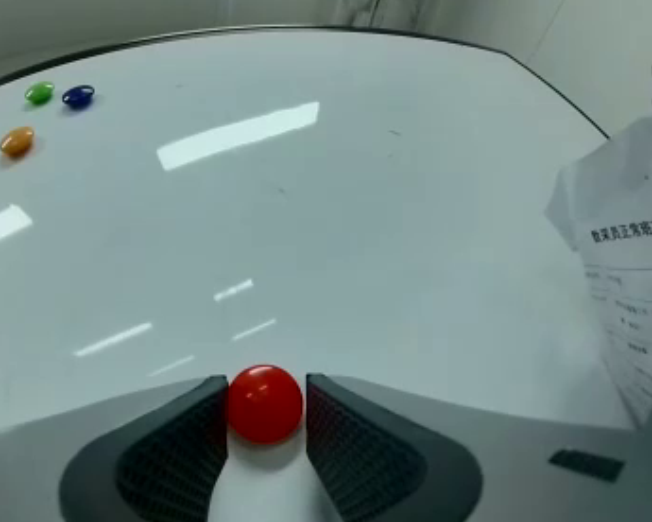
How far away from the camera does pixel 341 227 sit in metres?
0.160

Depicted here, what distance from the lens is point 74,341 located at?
90 mm

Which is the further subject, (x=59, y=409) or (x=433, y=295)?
(x=433, y=295)

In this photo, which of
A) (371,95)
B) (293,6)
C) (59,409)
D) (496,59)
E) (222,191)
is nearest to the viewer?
(59,409)

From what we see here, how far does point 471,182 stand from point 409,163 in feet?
0.190

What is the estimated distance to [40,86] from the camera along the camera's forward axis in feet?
0.472

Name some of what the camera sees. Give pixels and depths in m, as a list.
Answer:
- red magnet (267, 401): 0.103 m

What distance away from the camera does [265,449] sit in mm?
97

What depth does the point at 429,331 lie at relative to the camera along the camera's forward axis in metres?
0.143

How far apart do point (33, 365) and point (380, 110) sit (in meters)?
0.306

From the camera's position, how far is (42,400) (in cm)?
7.5

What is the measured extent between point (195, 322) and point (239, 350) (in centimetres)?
2.2

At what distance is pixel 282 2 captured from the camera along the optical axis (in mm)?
1234

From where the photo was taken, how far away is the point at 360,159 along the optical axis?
199 millimetres

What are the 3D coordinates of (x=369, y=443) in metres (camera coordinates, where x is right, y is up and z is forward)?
(0.013, -0.048, 0.071)

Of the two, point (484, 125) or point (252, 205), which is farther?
point (484, 125)

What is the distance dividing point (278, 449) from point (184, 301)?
0.072 meters

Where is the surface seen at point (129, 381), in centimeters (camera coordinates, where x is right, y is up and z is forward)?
(-7.5, -5.0, 9.2)
